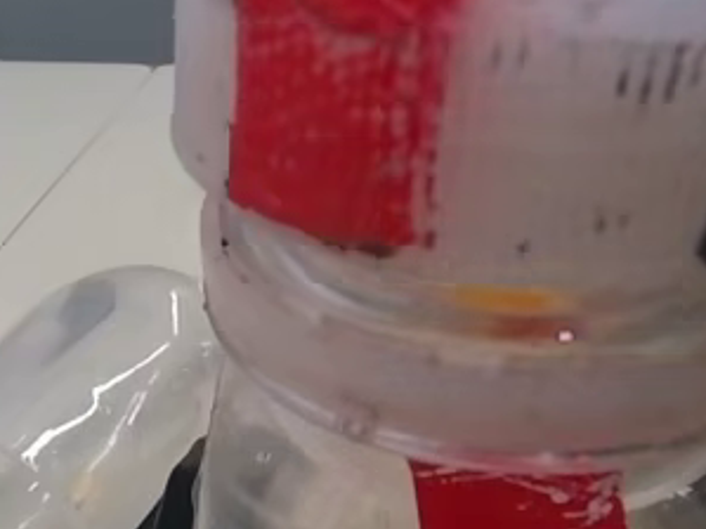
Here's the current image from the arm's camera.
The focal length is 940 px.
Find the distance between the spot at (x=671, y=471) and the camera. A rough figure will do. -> It's roughly 6 centimetres from the lens.
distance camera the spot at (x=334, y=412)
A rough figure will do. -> Roughly 6 centimetres.
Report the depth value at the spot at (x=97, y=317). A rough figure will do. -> The camera is 25 centimetres from the spot at (x=97, y=317).
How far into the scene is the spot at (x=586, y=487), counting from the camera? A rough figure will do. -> It's roughly 6 centimetres from the lens.
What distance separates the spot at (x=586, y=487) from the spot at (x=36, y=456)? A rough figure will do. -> Around 19 centimetres.
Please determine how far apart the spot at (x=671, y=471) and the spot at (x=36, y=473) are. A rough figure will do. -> Around 19 centimetres.
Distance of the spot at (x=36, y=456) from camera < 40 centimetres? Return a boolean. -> True
